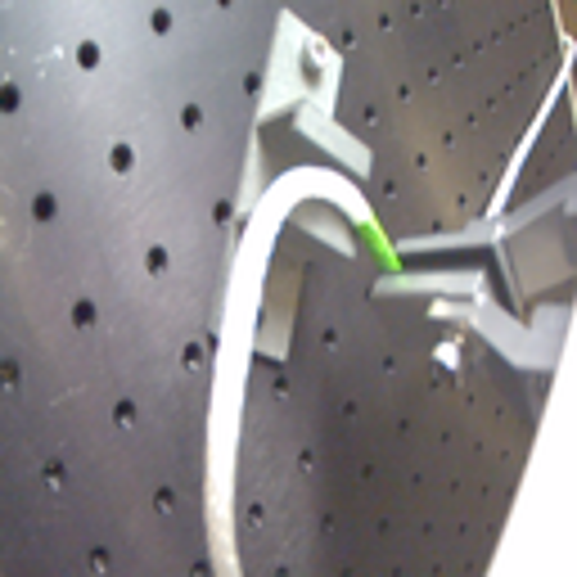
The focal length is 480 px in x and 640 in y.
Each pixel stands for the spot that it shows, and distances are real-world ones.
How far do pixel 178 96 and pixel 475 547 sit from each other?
0.243 metres

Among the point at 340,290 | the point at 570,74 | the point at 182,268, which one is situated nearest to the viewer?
the point at 182,268

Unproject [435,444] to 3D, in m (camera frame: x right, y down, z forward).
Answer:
(0.069, 0.056, 0.220)

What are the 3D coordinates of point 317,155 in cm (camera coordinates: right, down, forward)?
(0.8, -3.1, 14.1)

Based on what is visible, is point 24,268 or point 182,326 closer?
point 24,268

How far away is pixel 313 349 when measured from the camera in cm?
17.2

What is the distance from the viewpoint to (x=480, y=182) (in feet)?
0.782

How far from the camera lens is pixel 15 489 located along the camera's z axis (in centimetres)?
11.1

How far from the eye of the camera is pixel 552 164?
30.1 centimetres

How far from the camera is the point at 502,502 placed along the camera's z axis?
0.269 metres

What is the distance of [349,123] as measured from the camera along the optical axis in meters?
0.179

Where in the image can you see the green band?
(376, 241)

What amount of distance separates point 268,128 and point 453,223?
0.380ft

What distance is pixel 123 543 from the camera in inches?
5.11

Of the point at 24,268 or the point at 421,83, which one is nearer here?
the point at 24,268

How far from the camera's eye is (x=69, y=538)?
120 millimetres

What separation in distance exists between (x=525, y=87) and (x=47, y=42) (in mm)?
277

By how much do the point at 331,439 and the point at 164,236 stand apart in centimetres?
8.7
